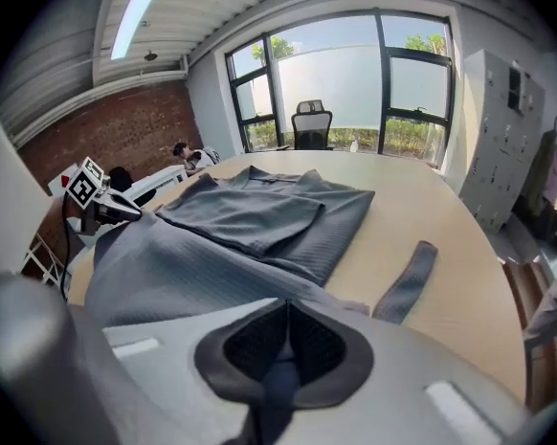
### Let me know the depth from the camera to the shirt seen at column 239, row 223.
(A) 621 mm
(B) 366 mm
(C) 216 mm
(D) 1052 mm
C

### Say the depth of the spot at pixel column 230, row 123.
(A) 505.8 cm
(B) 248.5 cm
B

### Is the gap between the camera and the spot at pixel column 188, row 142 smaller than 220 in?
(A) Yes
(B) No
A

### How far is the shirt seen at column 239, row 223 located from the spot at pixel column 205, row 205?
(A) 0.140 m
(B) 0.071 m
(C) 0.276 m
A

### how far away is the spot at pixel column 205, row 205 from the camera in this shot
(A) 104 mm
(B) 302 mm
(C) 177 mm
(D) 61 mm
B

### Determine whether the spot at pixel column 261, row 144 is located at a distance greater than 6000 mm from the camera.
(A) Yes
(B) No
B

